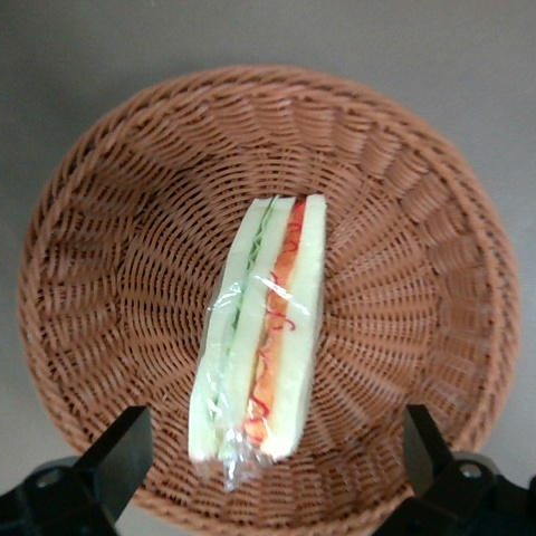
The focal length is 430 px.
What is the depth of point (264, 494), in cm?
29.6
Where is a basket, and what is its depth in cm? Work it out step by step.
Pixel: (120, 189)
Opposite edges: (17, 300), (518, 300)
Span in the image = 518 - 17 = 501 px
Real span ≈ 28.8 cm
Depth = focal length * real span / span in the image = 430 * 28.8 / 501 = 24.7 cm
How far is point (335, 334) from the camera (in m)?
0.29
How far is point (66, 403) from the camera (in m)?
0.27
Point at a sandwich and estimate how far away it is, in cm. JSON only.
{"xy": [267, 335], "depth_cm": 20.4}
